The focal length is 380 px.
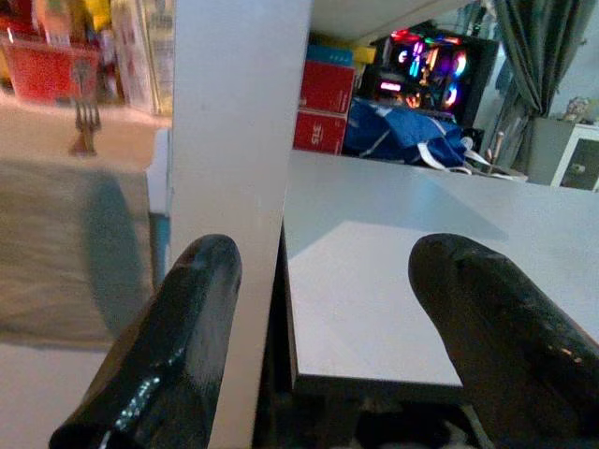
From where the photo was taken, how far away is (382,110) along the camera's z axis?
958 mm

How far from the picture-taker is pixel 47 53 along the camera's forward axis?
51.2cm

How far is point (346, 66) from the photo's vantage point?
0.838 metres

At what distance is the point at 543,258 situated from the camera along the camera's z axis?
1.601 feet

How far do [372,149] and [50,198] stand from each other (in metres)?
0.811

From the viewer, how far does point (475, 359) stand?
0.075 metres

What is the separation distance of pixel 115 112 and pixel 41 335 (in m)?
0.373

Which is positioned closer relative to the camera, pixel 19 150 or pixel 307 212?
pixel 19 150

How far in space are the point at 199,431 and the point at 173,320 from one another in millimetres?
22

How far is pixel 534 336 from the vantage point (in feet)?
0.200

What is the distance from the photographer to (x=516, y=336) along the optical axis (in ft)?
0.207

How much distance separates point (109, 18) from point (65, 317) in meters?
0.504

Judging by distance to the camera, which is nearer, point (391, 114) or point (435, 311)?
point (435, 311)

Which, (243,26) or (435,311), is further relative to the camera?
(243,26)

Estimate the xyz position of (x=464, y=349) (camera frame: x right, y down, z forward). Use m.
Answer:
(0.035, 0.027, 0.080)

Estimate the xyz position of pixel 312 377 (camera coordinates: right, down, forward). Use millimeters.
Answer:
(8, 97, 233)

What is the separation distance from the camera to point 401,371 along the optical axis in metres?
0.251

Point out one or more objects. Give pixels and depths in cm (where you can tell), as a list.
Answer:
- white post (240, 112): 26.5 cm
- white table (393, 272)
